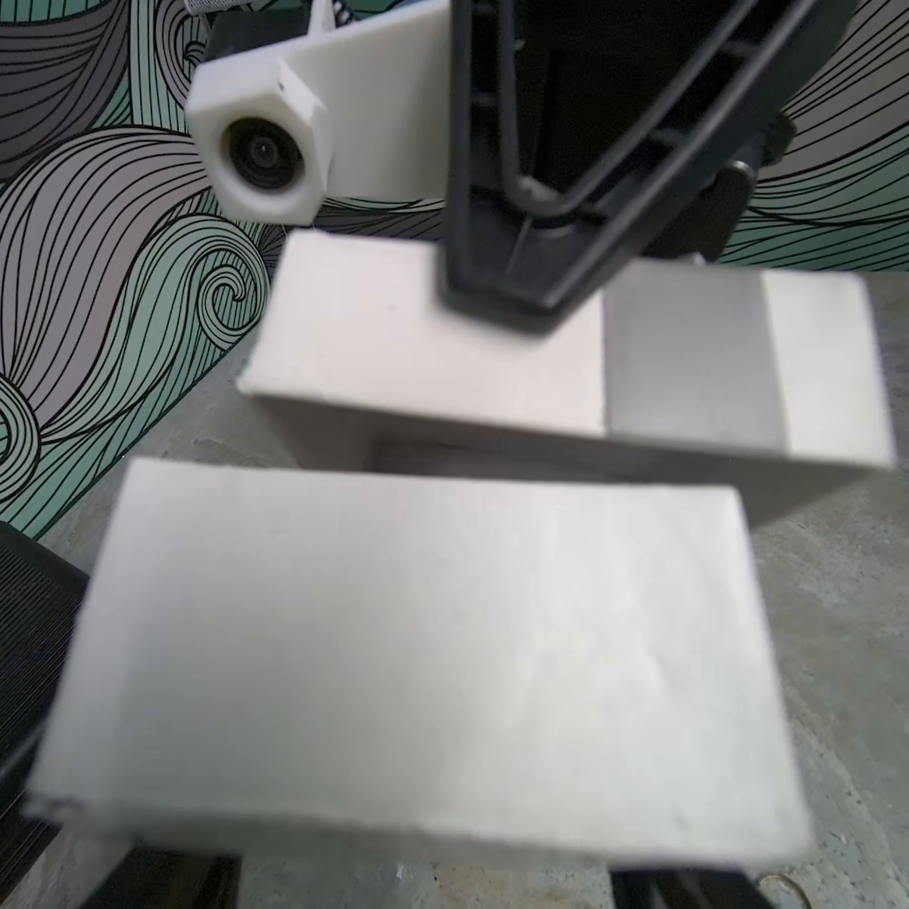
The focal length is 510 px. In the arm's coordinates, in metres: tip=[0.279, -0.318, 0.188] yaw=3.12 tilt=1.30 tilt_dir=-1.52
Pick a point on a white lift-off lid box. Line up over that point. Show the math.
White lift-off lid box: pixel (704, 376)
Where the gripper would land: (426, 751)
Error right in the image ≈ 0.051 m
Error up in the image ≈ 0.020 m
Image right, in the arm's axes = (cos(yaw), sin(yaw)) = (cos(3.12), sin(3.12)) = (-1.000, 0.022)
Image up, in the arm's axes = (-sin(yaw), cos(yaw)) = (-0.022, -1.000)
Move = error right × image right + error up × image up = 0.051 × (-1.000, 0.022) + 0.020 × (-0.022, -1.000) = (-0.051, -0.019) m
Goal = tip + move = (0.279, -0.318) + (-0.051, -0.019) = (0.228, -0.337) m
Length of the move = √((-0.051)² + (-0.019)²) = 0.054 m
Lined up before the move (within 0.02 m)? 0.054 ≥ 0.02, so no
